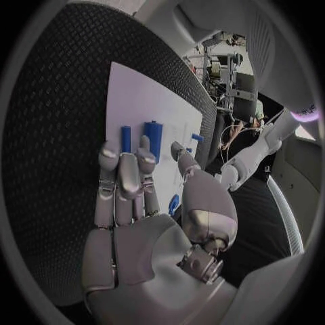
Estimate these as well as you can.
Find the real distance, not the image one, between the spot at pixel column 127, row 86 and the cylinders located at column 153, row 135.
~7.8 centimeters

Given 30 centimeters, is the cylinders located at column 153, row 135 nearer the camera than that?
yep

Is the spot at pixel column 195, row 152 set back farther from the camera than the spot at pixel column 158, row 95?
yep

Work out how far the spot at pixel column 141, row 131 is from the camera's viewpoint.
~16.2 centimeters

